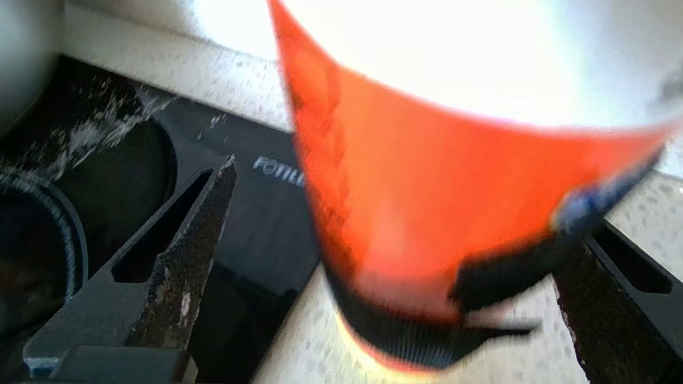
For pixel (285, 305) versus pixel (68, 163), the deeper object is pixel (68, 163).
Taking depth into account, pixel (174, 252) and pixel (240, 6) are 19.7 centimeters apart.
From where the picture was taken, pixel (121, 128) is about 20.3 centimeters away.
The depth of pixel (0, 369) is 14.1 centimeters.
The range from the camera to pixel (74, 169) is 19.0 centimeters.
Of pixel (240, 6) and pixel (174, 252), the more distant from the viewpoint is pixel (240, 6).
